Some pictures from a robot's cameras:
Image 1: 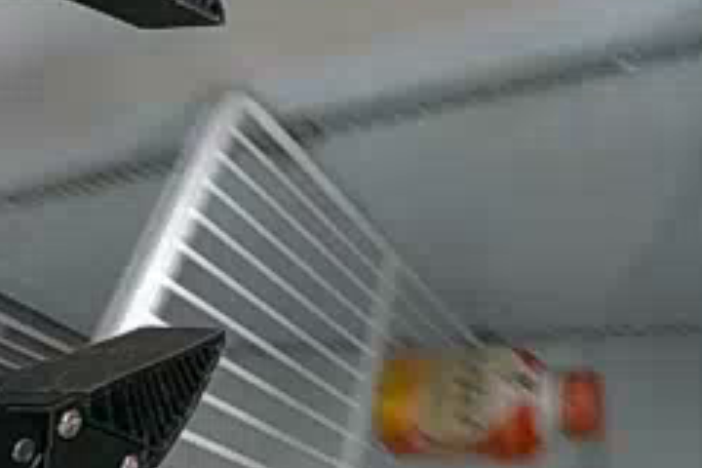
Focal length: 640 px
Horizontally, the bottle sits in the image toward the right.
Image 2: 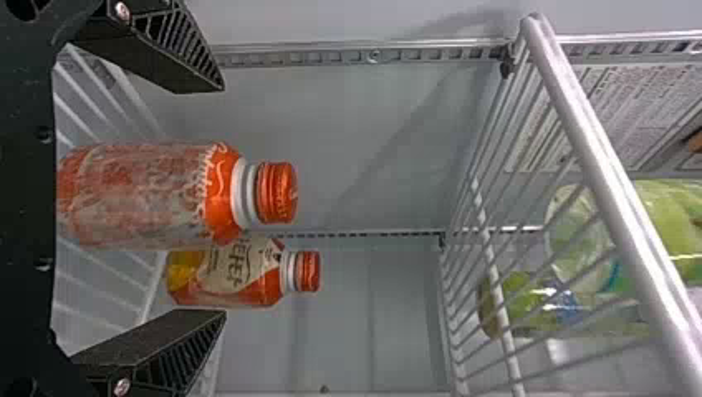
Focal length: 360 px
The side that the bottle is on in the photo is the left.
